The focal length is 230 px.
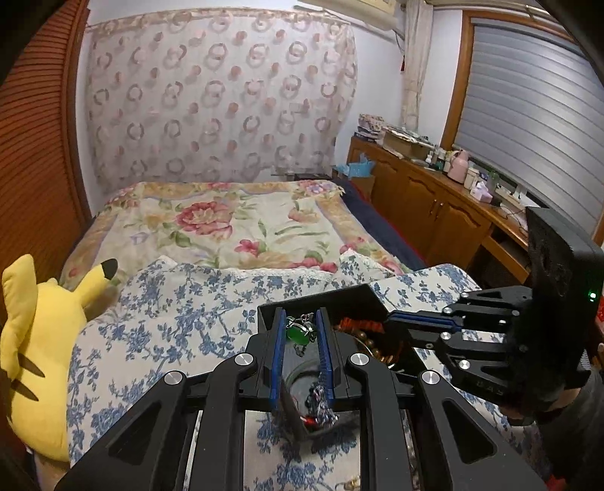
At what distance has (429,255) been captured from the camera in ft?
4.662

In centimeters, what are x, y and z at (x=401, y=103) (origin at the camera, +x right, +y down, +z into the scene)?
(95.9, -147.9, 172.5)

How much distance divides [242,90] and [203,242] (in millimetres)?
1406

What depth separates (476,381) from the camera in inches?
3.56

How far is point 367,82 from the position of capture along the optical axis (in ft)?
5.444

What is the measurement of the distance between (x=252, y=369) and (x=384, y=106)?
2494 millimetres

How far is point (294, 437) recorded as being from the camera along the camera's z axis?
167 mm

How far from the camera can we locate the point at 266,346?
0.091 metres

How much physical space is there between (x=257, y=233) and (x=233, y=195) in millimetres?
363

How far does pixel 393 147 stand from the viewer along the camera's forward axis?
1.589m

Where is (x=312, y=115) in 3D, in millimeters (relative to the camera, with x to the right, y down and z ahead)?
(94, -1219, 1735)

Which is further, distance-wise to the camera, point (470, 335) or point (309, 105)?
point (309, 105)

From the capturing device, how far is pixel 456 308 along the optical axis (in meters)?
0.149

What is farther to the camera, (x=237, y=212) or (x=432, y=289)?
(x=237, y=212)

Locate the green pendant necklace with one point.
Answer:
(298, 333)

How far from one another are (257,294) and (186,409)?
581 mm

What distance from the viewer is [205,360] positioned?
0.703 feet

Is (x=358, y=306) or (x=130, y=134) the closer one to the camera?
(x=358, y=306)
